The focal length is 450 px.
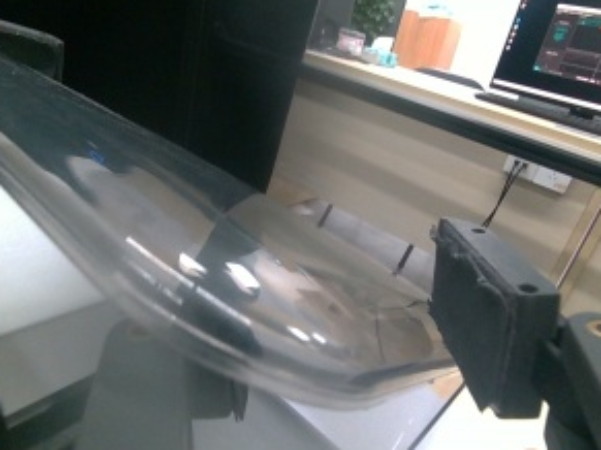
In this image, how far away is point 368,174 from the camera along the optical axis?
5.131ft

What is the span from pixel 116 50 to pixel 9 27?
4.244 feet

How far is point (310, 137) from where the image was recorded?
5.537 ft

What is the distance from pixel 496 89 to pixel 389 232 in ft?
2.089

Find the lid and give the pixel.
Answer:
(129, 234)

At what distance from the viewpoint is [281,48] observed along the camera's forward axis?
1.239 m

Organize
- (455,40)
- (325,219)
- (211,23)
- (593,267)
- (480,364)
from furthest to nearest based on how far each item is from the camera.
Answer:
(455,40)
(325,219)
(211,23)
(593,267)
(480,364)

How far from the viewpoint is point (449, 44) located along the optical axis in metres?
3.761

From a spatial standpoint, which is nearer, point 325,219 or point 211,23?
point 211,23

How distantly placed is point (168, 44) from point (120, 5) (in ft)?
0.577

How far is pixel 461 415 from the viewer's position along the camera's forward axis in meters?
0.284

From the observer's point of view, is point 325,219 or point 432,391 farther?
point 325,219

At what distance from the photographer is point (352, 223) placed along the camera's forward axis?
83.70 inches

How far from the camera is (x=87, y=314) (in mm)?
300

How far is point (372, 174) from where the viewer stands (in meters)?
1.551

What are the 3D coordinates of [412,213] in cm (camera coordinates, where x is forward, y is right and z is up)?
(148.4, 37.1, 3.8)

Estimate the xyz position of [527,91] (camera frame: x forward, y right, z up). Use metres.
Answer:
(1.505, 0.775, 0.454)

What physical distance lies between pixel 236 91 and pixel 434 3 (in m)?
3.119
